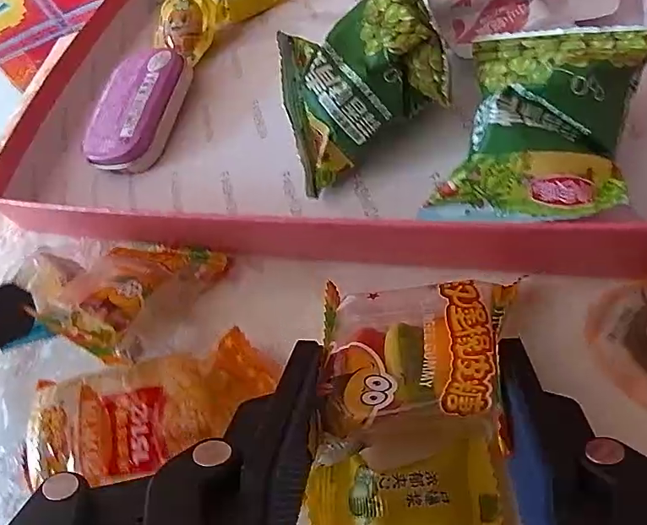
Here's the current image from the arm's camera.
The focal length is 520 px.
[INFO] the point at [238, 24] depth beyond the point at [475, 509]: 14 cm.
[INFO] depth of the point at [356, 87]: 14 cm.
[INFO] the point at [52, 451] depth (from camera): 14 cm.
